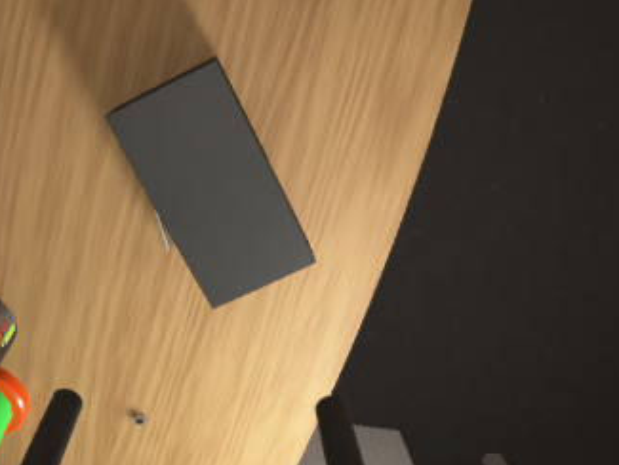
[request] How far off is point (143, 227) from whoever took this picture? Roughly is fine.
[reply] Approximately 0.5 m.
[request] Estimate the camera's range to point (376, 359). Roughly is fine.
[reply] It's 1.7 m away.
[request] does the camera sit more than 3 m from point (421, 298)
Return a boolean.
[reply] False
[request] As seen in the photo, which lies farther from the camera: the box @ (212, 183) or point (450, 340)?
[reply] It's point (450, 340).
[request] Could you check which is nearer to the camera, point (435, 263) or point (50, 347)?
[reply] The nearer one is point (50, 347).
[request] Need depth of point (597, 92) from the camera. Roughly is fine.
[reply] The camera is 1.5 m from point (597, 92).
